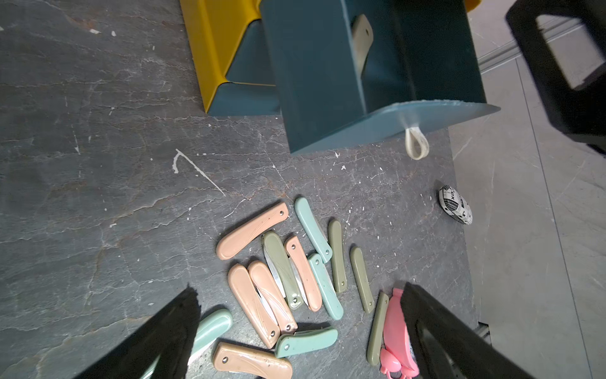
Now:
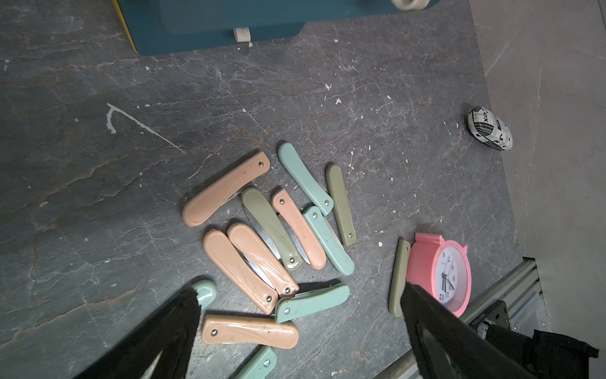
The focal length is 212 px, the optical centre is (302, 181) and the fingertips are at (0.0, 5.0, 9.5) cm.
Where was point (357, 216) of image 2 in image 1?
[349, 266]
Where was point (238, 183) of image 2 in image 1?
[262, 227]
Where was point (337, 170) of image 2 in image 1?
[338, 224]
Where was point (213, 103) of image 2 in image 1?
[252, 158]
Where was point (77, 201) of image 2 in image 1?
[138, 226]
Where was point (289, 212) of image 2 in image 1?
[298, 256]
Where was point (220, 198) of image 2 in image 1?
[248, 237]
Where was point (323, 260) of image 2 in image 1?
[319, 303]
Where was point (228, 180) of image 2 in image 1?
[256, 223]
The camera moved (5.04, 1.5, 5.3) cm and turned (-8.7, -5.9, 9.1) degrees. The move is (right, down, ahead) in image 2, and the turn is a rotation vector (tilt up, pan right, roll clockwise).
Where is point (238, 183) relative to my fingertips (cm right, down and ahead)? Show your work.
Same point in image 1: (262, 227)
Lens distortion: small
With the camera's turn undone = (262, 227) rotated by (8.7, 5.9, -9.1) degrees = (290, 198)
Parallax in x = 290 - 238 = 52 px
Pixels from centre = 290 - 302 = -12 px
Depth = (focal length * move right - pixels from centre * move ahead) / parallax = (212 * 5.04 - (-12) * 5.3) / 52 = (1068.48 - (-63.6)) / 52 = 1132.08 / 52 = 21.8 cm
Right of the camera = (x - centre x) * depth / focal length = (238 - 302) * 21.8 / 212 = -6.6 cm
Down from the camera = (y - centre y) * depth / focal length = (183 - 181) * 21.8 / 212 = 0.2 cm
From the fingertips = (right, down, depth) - fingertips = (-6.6, 0.2, 21.8) - (0.0, 5.0, 9.5) = (-6.6, -4.8, 12.3) cm
Between the fingers? no
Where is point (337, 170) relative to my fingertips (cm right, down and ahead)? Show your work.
Same point in image 1: (338, 224)
Lens distortion: small
With the camera's turn undone = (338, 224) rotated by (8.7, 5.9, -9.1) degrees = (364, 184)
Parallax in x = 364 - 337 = 27 px
Pixels from centre = 364 - 302 = 62 px
Depth = (focal length * move right - pixels from centre * move ahead) / parallax = (212 * 5.04 - 62 * 5.3) / 27 = (1068.48 - 328.6) / 27 = 739.88 / 27 = 27.4 cm
Right of the camera = (x - centre x) * depth / focal length = (337 - 302) * 27.4 / 212 = 4.5 cm
Down from the camera = (y - centre y) * depth / focal length = (170 - 181) * 27.4 / 212 = -1.4 cm
From the fingertips = (right, down, depth) - fingertips = (4.5, -1.4, 27.4) - (0.0, 5.0, 9.5) = (4.5, -6.4, 17.9) cm
Between the fingers? no
